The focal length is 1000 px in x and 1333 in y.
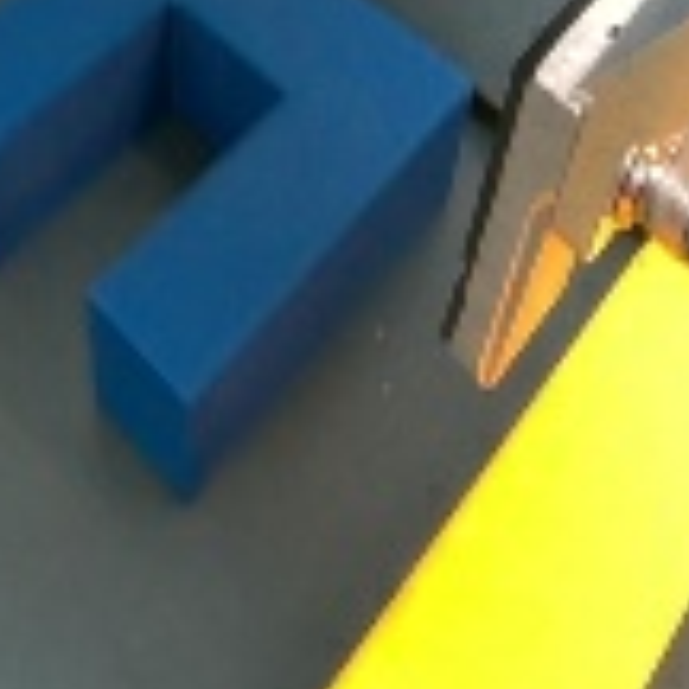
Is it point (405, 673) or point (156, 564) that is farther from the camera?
point (156, 564)

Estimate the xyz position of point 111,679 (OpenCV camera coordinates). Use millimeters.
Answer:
(-47, 50, 198)

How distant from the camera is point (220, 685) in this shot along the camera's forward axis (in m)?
0.200

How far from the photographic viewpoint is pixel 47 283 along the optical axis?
0.240m

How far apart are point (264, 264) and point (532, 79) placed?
105 millimetres

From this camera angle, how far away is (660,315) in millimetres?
211

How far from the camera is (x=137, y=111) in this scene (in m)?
0.261

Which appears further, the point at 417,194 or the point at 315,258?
the point at 417,194

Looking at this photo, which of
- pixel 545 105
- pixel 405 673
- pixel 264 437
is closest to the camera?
pixel 545 105

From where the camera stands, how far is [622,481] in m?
0.191

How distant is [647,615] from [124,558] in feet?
0.335

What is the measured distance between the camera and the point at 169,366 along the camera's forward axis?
0.647 ft

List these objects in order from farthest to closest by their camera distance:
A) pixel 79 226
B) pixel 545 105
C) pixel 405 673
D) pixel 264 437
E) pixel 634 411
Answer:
pixel 79 226 → pixel 264 437 → pixel 634 411 → pixel 405 673 → pixel 545 105

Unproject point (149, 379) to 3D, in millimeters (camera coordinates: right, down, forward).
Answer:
(-39, 5, 200)

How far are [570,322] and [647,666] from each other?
0.306ft

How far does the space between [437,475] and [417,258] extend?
48 millimetres

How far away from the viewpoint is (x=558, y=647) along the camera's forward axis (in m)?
0.173

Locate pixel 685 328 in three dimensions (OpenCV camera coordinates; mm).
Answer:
(67, -3, 210)

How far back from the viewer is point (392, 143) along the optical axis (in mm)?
234

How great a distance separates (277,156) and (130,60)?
49mm

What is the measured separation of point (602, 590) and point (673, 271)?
62 millimetres

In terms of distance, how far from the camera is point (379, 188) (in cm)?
22.9
